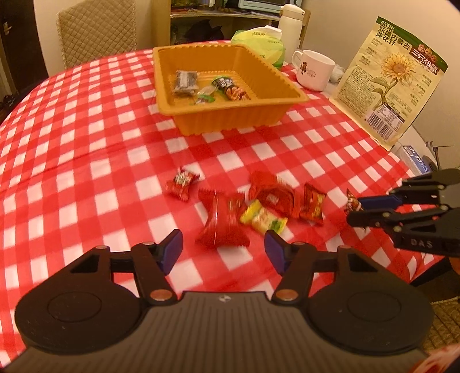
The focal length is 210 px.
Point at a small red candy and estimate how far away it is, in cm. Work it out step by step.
Location: (182, 183)
Endpoints: (175, 196), (187, 170)
Size in pixels = √((187 - 175)² + (196 - 170)²) = 29 px
Actual size ≈ 3.4 cm
Depth = focal length × actual size / size in pixels = 210 × 3.4 / 29 = 24.6 cm
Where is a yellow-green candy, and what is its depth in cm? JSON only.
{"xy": [263, 219], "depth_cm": 22.5}
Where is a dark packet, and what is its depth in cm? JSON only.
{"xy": [185, 81], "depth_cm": 36.6}
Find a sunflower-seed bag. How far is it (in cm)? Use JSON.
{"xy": [391, 85], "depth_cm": 31.1}
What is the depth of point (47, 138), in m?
0.278
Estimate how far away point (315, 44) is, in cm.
109.3
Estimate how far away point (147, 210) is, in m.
0.227
